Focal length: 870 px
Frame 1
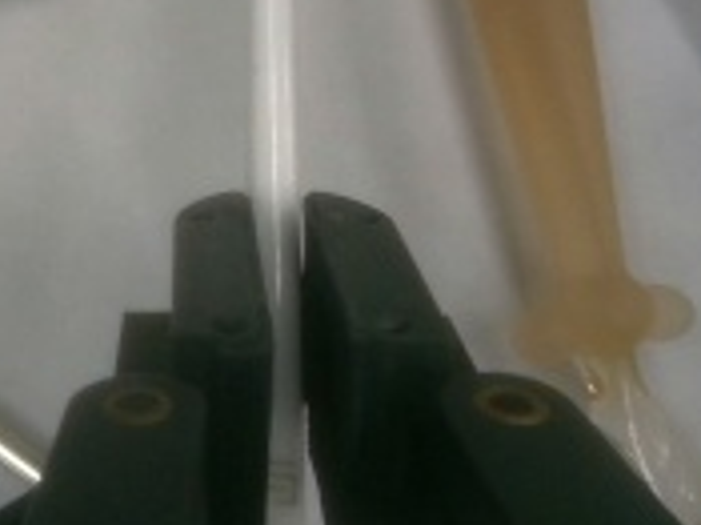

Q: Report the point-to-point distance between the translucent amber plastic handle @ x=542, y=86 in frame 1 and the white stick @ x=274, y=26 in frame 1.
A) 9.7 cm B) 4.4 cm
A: B) 4.4 cm
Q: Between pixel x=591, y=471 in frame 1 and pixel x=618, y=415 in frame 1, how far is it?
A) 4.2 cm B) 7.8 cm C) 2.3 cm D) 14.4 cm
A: B) 7.8 cm
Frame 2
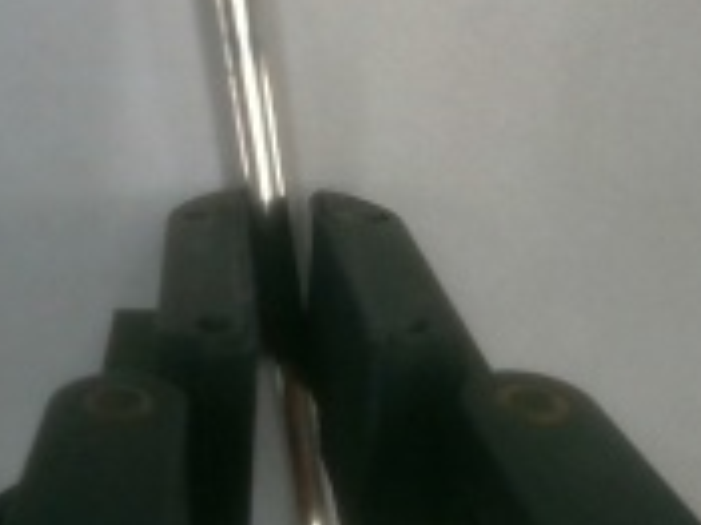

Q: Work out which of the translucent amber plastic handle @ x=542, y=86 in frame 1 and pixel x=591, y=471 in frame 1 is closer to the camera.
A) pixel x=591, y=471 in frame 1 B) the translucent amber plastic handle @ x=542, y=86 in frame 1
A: A) pixel x=591, y=471 in frame 1
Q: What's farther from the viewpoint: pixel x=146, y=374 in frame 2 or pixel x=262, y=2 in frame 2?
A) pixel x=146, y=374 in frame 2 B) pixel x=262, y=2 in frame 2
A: B) pixel x=262, y=2 in frame 2
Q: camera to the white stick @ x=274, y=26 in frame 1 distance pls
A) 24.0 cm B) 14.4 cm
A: B) 14.4 cm
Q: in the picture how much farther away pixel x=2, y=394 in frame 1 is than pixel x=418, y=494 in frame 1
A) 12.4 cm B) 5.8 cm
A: B) 5.8 cm
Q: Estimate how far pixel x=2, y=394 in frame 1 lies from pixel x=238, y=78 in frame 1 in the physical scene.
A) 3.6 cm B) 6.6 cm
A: B) 6.6 cm
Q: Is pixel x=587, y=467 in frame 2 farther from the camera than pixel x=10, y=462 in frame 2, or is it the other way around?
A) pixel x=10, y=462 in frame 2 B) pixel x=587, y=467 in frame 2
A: A) pixel x=10, y=462 in frame 2
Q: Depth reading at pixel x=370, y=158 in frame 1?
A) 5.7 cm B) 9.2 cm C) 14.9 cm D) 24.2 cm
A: C) 14.9 cm
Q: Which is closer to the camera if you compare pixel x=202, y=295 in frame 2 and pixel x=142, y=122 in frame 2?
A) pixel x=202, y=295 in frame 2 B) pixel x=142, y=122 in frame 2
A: A) pixel x=202, y=295 in frame 2
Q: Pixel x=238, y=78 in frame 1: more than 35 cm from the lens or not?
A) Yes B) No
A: B) No
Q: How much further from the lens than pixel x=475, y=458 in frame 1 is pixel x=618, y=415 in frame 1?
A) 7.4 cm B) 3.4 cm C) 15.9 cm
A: A) 7.4 cm
